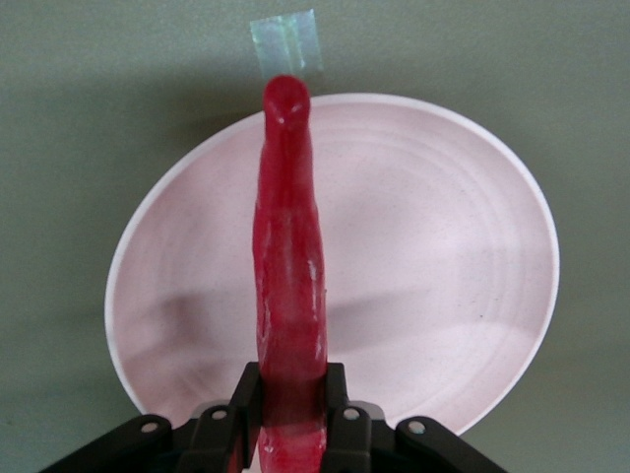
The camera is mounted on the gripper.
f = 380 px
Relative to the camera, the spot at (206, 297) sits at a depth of 17.3 cm.
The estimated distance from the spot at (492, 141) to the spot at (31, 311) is 21.1 cm.
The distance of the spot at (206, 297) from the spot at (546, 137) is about 17.4 cm.
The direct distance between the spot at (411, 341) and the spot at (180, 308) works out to 11.8 cm.
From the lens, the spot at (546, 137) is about 17.6 cm away.
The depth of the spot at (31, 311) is 17.2 cm.
